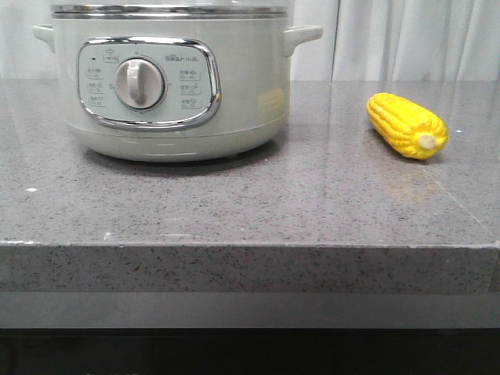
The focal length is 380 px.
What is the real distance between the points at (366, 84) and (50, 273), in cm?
76.1
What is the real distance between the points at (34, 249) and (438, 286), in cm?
27.2
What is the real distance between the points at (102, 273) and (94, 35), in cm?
19.3
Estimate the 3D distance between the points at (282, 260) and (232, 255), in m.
0.033
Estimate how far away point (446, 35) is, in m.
0.824
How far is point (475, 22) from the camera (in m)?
0.781
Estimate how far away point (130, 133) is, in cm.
33.2
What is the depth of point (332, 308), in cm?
29.7
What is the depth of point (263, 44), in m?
0.344
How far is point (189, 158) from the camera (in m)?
0.347
